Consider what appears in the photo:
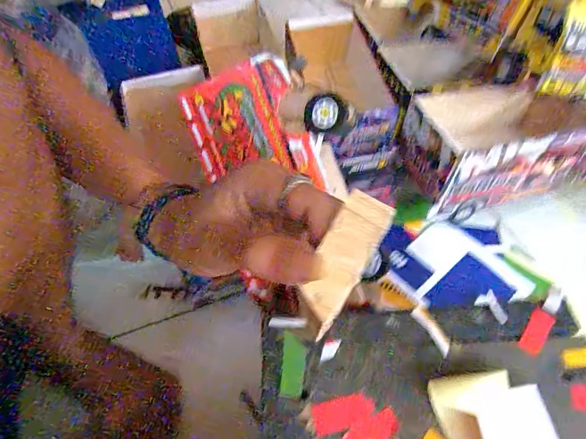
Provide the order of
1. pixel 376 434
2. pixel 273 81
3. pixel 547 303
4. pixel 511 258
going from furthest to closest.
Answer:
pixel 511 258, pixel 273 81, pixel 547 303, pixel 376 434

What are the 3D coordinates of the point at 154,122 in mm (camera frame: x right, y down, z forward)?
(-160, -113, 444)

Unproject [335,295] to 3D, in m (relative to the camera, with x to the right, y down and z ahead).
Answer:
(0.020, 0.035, 0.168)

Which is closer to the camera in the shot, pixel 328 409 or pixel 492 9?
pixel 328 409

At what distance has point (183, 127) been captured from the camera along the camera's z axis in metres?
0.45

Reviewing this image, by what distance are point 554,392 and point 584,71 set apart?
0.42m

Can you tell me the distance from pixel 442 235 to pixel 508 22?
0.32 m

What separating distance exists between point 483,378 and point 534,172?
0.39 metres

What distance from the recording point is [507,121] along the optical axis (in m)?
0.58

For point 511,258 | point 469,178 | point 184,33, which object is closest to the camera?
point 469,178

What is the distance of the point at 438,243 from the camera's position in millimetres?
593

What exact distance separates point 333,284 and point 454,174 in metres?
0.38

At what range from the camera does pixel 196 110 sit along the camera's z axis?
440 mm

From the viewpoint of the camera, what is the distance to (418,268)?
57.7cm

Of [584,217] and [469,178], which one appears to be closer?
[469,178]

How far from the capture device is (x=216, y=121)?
0.44 m

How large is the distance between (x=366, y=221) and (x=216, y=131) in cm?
31.6

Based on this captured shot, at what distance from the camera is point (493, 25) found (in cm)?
53.8

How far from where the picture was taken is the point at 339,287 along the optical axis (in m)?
0.17

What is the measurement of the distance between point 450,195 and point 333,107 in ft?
0.71

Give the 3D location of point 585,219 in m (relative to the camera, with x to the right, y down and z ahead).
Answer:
(0.471, 0.001, 0.578)

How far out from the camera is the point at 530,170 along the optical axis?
1.722 feet

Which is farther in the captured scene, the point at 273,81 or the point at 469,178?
the point at 469,178
